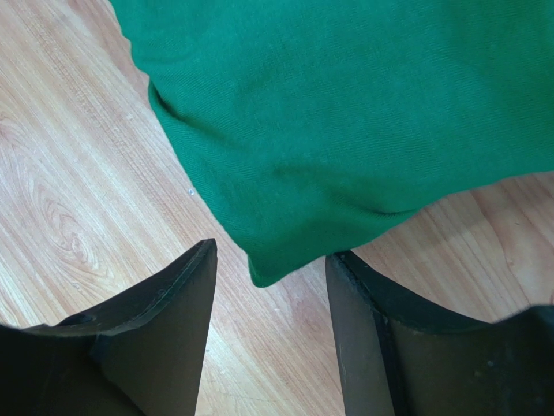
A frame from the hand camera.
Input: Would you say the cloth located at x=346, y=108 is less than 1.1 inches from the gripper's fingertips?
Output: No
